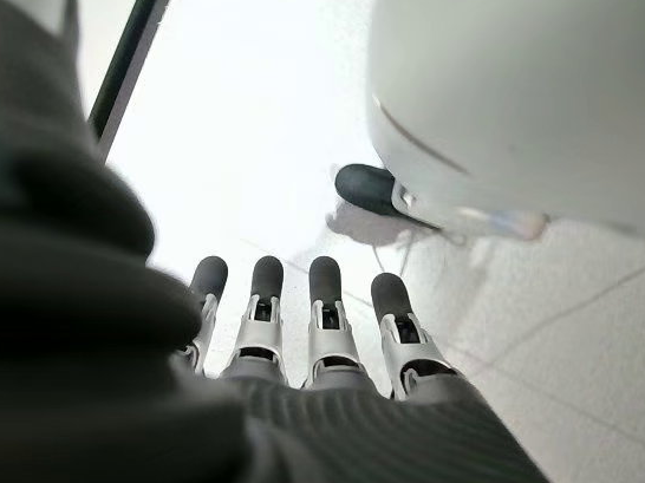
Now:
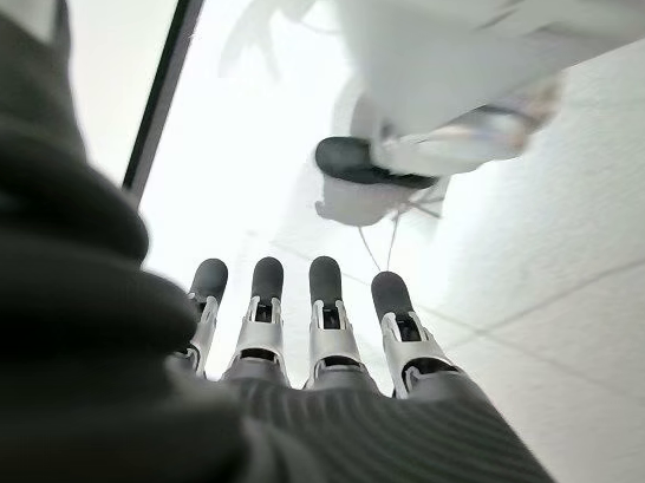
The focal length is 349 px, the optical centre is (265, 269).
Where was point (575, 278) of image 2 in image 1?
[484, 274]
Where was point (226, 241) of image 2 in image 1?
[168, 228]
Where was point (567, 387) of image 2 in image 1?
[476, 381]
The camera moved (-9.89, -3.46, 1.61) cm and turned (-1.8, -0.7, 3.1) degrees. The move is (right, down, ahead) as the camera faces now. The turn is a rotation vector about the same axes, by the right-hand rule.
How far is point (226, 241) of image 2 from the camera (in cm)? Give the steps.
Match in image 1: (168, 228)
Lens distortion: small
With the camera's turn undone = (168, 228) rotated by (1.8, 0.7, -3.1) degrees = (170, 222)
Parallax in x = 170 - 226 = -56 px
Pixels from centre = 170 - 265 = -95 px
Depth = (focal length * move right - pixels from centre * move ahead) / parallax = (349 * (-9.89) - (-95) * 1.61) / (-56) = (-3451.61 - (-152.95)) / (-56) = -3298.66 / (-56) = 58.9 cm
